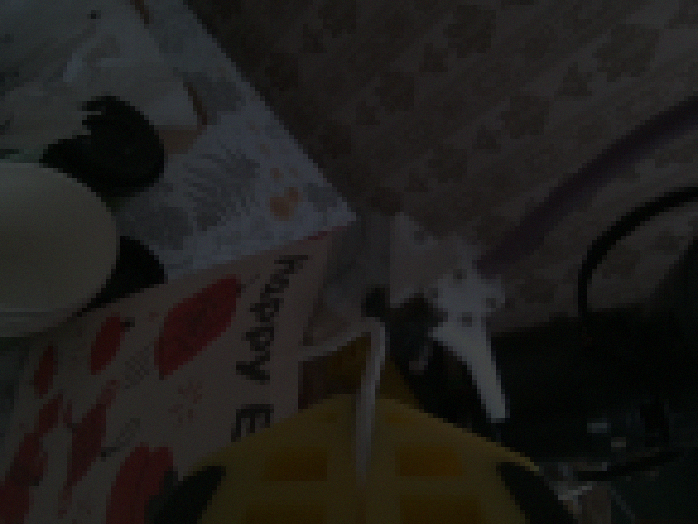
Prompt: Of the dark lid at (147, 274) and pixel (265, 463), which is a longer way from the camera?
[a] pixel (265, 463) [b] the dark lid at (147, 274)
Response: b

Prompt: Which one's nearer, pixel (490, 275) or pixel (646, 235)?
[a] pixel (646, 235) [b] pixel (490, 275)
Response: b

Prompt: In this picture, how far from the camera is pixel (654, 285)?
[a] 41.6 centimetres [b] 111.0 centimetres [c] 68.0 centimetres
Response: c

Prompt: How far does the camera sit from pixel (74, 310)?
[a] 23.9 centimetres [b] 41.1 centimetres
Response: a

